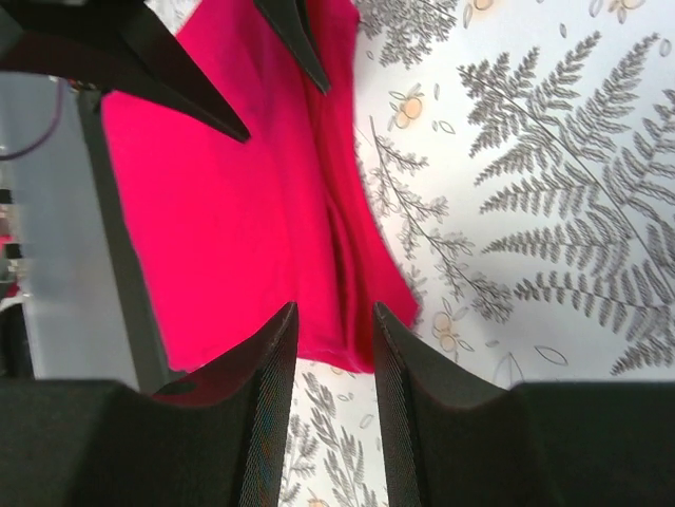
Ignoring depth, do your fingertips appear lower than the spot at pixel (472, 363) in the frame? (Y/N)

N

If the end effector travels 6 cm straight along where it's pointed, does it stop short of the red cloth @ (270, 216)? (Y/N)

Y

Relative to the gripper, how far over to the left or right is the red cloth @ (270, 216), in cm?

left 3.9 cm

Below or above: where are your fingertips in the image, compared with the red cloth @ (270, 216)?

below

